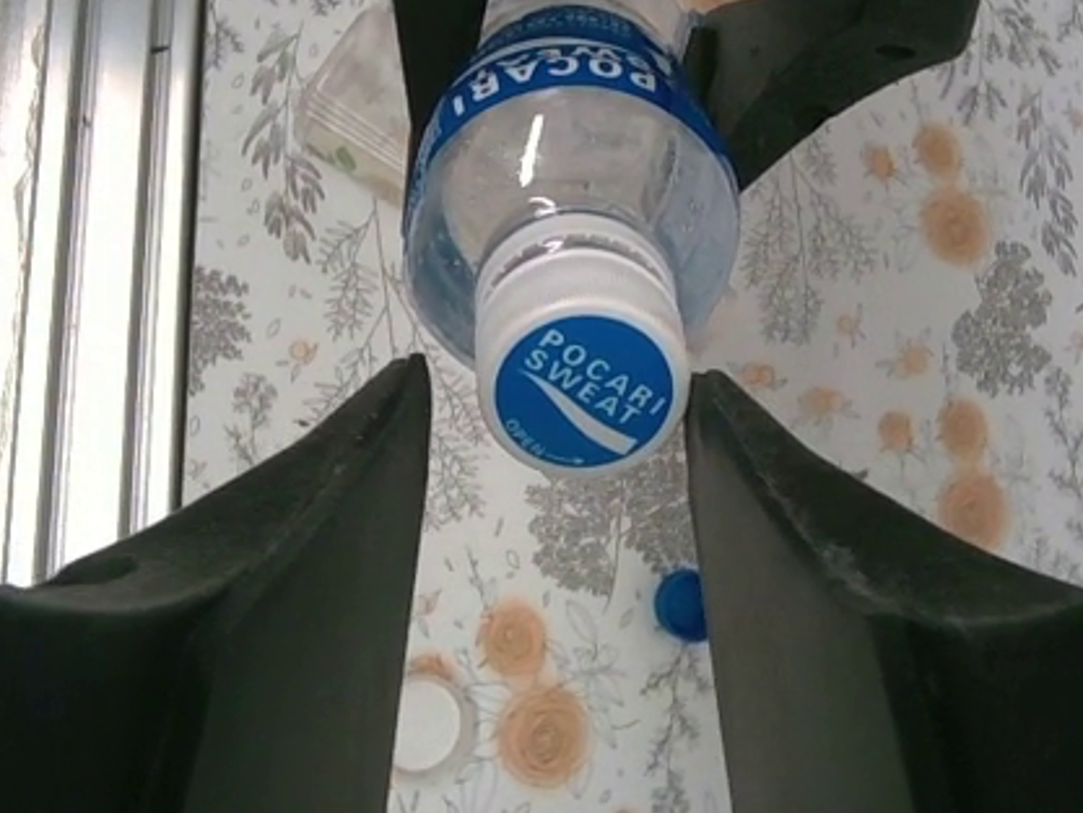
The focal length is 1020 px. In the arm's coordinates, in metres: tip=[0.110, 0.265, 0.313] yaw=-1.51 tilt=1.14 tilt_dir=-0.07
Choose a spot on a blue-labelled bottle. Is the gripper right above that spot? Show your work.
Blue-labelled bottle: at (572, 157)
Where the gripper would land: (556, 389)
Gap right in the image: about 0.003 m
Gap up in the image: about 0.038 m
Image right, in the arm's axes = (cos(yaw), sin(yaw)) = (cos(-1.51), sin(-1.51)) = (0.061, -0.998)
Image up, in the arm's axes = (-sin(yaw), cos(yaw)) = (0.998, 0.061)
Move = gap right * image right + gap up * image up = 0.003 * (0.061, -0.998) + 0.038 * (0.998, 0.061) = (0.038, -0.001) m
New position = tip + move = (0.110, 0.265) + (0.038, -0.001) = (0.148, 0.264) m
Length of the move = sqrt(0.038^2 + (-0.001)^2) = 0.038 m
Lined up (within 0.02 m)? 0.038 >= 0.02, so no
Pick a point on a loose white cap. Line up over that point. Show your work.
Loose white cap: at (429, 728)
Where the gripper would land: (556, 389)
Gap right in the image: about 0.032 m (measured in the arm's xy plane; from this camera angle, the point appears left of the landing spot)
Gap up in the image: about -0.101 m
Image right, in the arm's axes = (cos(yaw), sin(yaw)) = (cos(-1.51), sin(-1.51)) = (0.061, -0.998)
Image up, in the arm's axes = (-sin(yaw), cos(yaw)) = (0.998, 0.061)
Move = gap right * image right + gap up * image up = 0.032 * (0.061, -0.998) + (-0.101) * (0.998, 0.061) = (-0.099, -0.038) m
New position = tip + move = (0.110, 0.265) + (-0.099, -0.038) = (0.011, 0.227) m
Length of the move = sqrt((-0.099)^2 + (-0.038)^2) = 0.106 m
Lined up already (within 0.02 m)? 0.106 >= 0.02, so no
